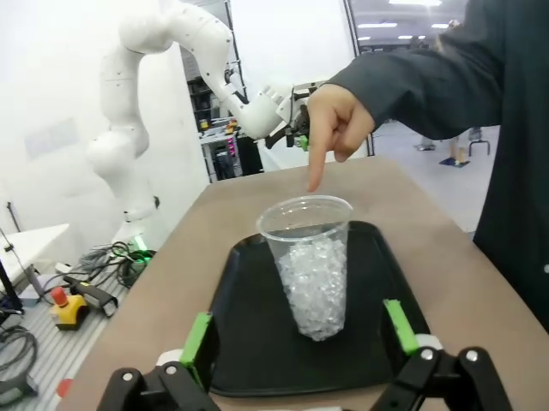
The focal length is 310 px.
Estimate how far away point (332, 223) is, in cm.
29.6
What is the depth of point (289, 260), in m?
0.27
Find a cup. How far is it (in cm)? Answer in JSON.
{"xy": [310, 266], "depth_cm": 27.5}
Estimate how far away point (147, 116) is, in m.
1.71
